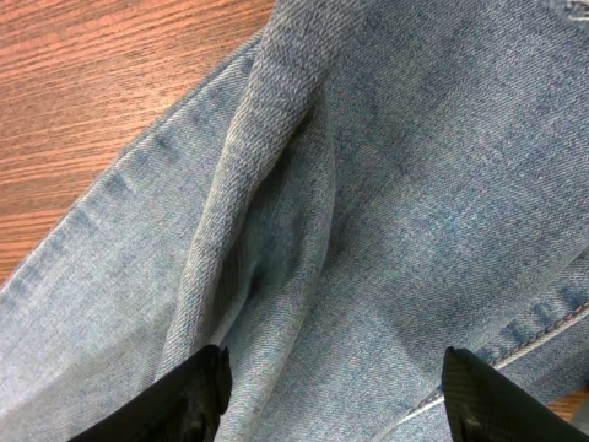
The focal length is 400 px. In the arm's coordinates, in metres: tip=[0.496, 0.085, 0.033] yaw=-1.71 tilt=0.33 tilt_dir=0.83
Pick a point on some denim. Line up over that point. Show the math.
Denim: pixel (406, 192)
Going straight down, the gripper lands at: (369, 297)
Gap right in the picture: about 0.011 m
Gap up in the picture: about 0.036 m
Picture right, in the arm's axes = (cos(yaw), sin(yaw)) = (cos(-1.71), sin(-1.71)) = (-0.139, -0.990)
Picture up, in the arm's axes = (-sin(yaw), cos(yaw)) = (0.990, -0.139)
Move = gap right * picture right + gap up * picture up = 0.011 * (-0.139, -0.990) + 0.036 * (0.990, -0.139) = (0.034, -0.016) m
New position = tip + move = (0.496, 0.085) + (0.034, -0.016) = (0.530, 0.069) m
Length of the move = sqrt(0.034^2 + (-0.016)^2) = 0.038 m
Lined up already (within 0.02 m)? 0.038 >= 0.02, so no
